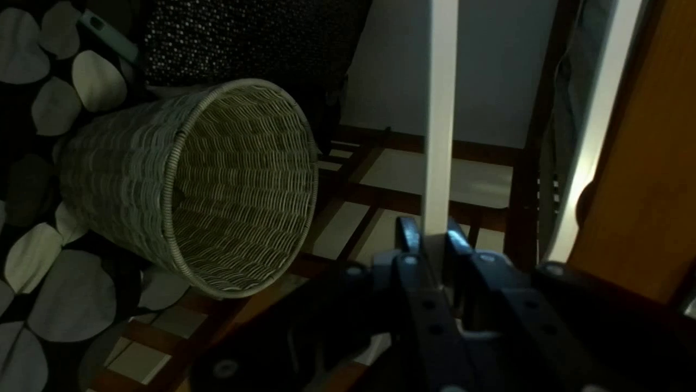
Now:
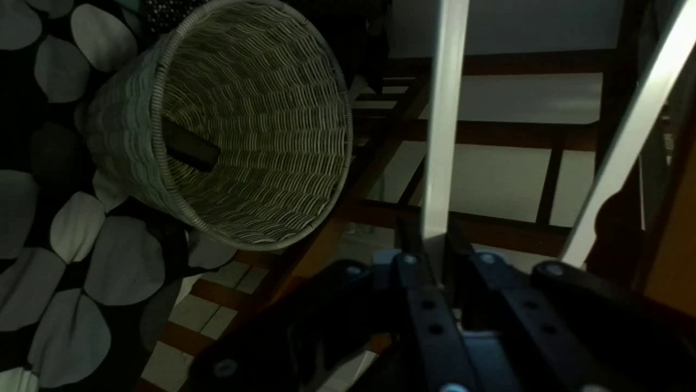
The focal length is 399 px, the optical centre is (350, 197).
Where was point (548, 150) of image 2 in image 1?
[467, 227]
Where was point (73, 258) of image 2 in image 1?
[22, 289]
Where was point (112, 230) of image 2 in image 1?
[67, 263]
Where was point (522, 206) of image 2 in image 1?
hidden
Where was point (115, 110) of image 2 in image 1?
[112, 155]
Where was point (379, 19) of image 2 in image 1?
[336, 93]
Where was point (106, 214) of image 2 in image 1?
[63, 247]
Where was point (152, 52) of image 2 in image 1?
[164, 113]
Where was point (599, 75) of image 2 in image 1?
[510, 168]
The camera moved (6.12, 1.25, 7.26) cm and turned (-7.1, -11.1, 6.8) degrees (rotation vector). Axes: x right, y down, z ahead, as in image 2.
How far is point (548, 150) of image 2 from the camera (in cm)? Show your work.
Match in image 1: (467, 227)
Lens distortion: small
Corrected for the turn = (467, 227) rotated by (7.1, 11.1, -6.8) degrees = (557, 158)
Parallax in x = 557 - 548 = 9 px, too small to triangulate
Depth ≈ 100.8 cm
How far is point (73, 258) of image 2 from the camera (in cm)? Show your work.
Match in image 1: (22, 289)
Lens distortion: small
Corrected for the turn = (22, 289) rotated by (7.1, 11.1, -6.8) degrees = (149, 259)
Parallax in x = 149 - 73 = 76 px
Pixels from centre = 149 - 350 = -201 px
Depth = (focal length * move right - pixels from centre * move ahead) / parallax = (399 * 6.12 - (-201) * 7.26) / 76 = (2441.88 - (-1459.26)) / 76 = 3901.14 / 76 = 51.3 cm
